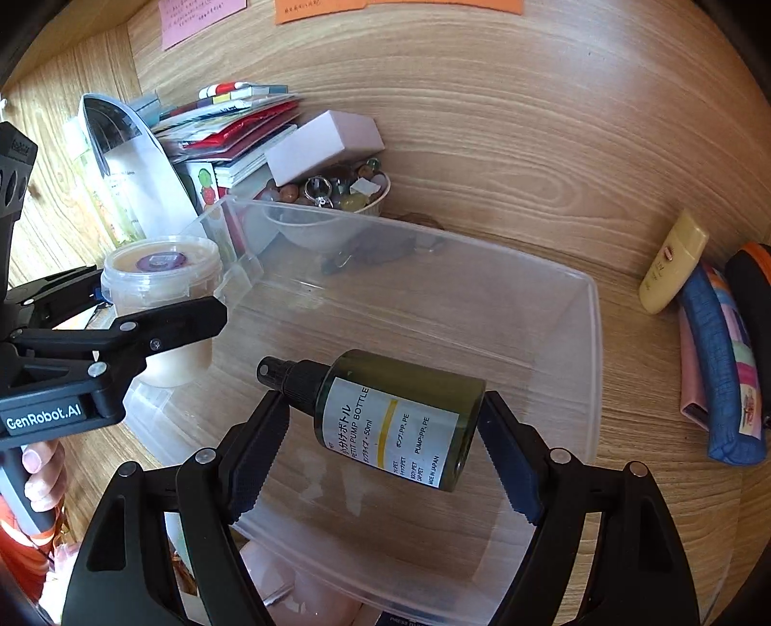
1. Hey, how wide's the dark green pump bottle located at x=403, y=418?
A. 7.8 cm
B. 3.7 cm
B
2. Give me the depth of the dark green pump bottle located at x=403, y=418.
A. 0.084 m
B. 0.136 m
A
